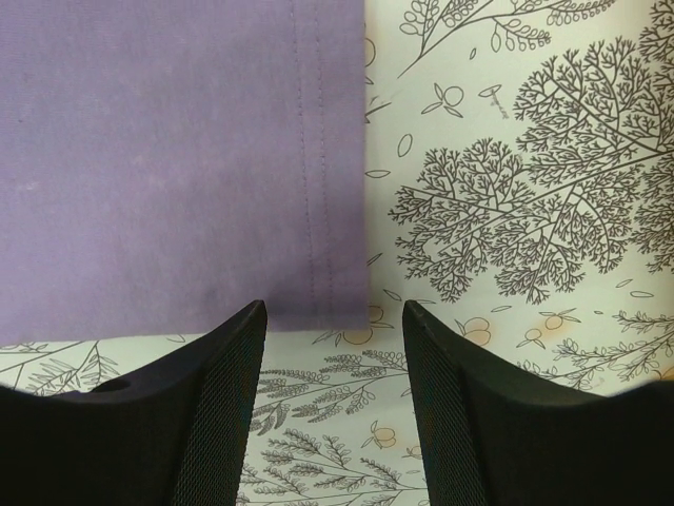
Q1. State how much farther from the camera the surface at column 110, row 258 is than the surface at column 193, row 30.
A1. 3.4 centimetres.

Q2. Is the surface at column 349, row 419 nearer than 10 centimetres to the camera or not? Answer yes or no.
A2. no

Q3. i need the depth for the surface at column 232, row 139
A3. Looks like 12.9 centimetres.

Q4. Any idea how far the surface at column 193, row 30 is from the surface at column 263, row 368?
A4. Close to 12.4 centimetres.

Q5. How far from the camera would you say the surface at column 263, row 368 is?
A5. That's 17.2 centimetres.

